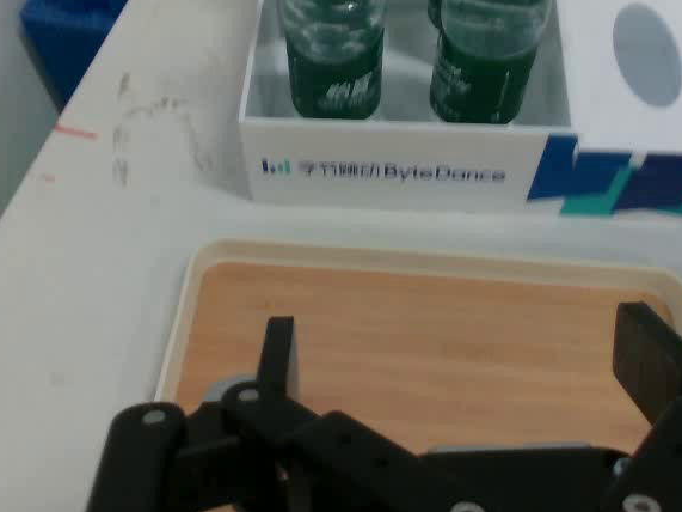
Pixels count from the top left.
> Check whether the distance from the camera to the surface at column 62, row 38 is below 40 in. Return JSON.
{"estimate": true}
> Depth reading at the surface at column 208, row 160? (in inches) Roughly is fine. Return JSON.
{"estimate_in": 20}
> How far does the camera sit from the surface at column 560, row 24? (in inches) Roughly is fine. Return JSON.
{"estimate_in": 18}
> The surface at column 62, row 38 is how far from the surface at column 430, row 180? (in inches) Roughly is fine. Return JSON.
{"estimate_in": 17}
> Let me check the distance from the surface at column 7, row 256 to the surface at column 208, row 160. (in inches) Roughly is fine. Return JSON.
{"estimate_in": 6}
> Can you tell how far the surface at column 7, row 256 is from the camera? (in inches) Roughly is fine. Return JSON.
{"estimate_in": 18}
